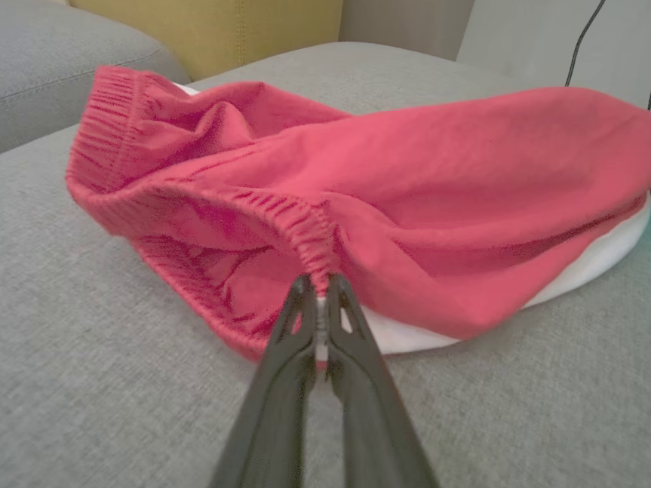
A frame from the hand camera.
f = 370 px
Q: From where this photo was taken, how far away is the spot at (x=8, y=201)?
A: Estimated at 17 cm.
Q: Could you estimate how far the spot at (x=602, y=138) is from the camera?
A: 18 cm or so.
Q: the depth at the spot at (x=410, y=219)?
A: Depth: 15 cm.
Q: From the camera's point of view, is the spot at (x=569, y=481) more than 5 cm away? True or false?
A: True.
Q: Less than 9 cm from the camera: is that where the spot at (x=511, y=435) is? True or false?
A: False.
